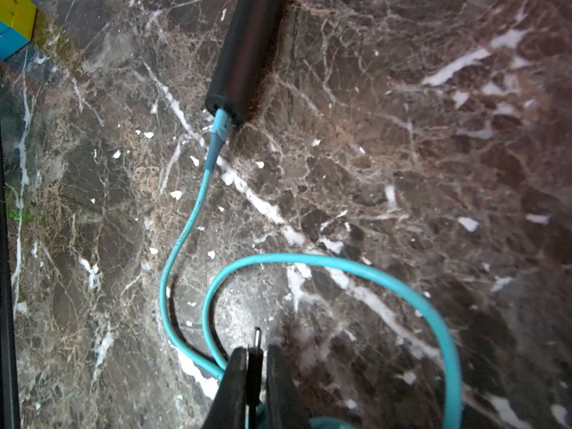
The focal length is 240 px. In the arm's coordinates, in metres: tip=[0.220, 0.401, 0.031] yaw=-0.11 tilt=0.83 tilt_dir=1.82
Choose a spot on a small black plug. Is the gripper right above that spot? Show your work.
Small black plug: at (255, 365)
Spot straight below the gripper: (254, 357)
Gap right in the image ~ 0.002 m
Gap up in the image ~ -0.001 m
Image right, in the arm's axes = (cos(yaw), sin(yaw)) = (cos(-0.11), sin(-0.11)) = (0.994, -0.110)
Image up, in the arm's axes = (-sin(yaw), cos(yaw)) = (0.110, 0.994)
Move = gap right * image right + gap up * image up = 0.002 * (0.994, -0.110) + (-0.001) * (0.110, 0.994) = (0.002, -0.001) m
Target = tip + move = (0.220, 0.401) + (0.002, -0.001) = (0.222, 0.400) m
Length of the move = sqrt(0.002**2 + (-0.001)**2) = 0.002 m
Lined up (within 0.02 m)? 0.002 < 0.02, so yes
